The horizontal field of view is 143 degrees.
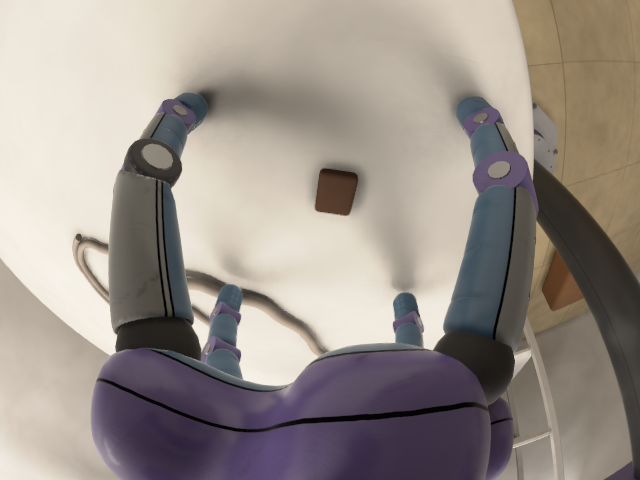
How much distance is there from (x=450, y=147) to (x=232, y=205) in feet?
0.506

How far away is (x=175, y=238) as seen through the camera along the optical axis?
2.58 inches

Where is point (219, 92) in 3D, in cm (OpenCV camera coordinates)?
(-5.8, -8.6, 12.4)

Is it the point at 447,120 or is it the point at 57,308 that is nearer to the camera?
the point at 447,120

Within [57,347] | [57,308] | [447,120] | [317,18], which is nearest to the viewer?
[317,18]

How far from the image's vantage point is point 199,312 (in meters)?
0.293

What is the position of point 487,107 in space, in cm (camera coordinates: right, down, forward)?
(8.1, -6.4, 9.4)

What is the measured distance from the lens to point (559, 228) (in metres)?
0.465

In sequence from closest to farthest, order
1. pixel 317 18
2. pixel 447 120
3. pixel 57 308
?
pixel 317 18 → pixel 447 120 → pixel 57 308

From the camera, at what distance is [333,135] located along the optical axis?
14.0 centimetres

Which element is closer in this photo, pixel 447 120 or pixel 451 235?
pixel 447 120

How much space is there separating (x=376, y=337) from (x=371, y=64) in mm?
293

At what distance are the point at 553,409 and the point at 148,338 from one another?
62.09 inches

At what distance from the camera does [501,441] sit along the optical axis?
1.60 inches

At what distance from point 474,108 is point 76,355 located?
2259 millimetres

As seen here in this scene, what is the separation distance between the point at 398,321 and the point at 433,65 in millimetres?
182

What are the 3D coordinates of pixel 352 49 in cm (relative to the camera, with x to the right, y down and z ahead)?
(1.7, -9.7, 10.5)

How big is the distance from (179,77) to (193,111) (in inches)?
1.59

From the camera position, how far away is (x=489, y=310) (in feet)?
0.161

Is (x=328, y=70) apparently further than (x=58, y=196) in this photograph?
No

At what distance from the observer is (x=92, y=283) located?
0.286m

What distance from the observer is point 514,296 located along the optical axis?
47mm

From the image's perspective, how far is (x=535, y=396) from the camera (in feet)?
4.694
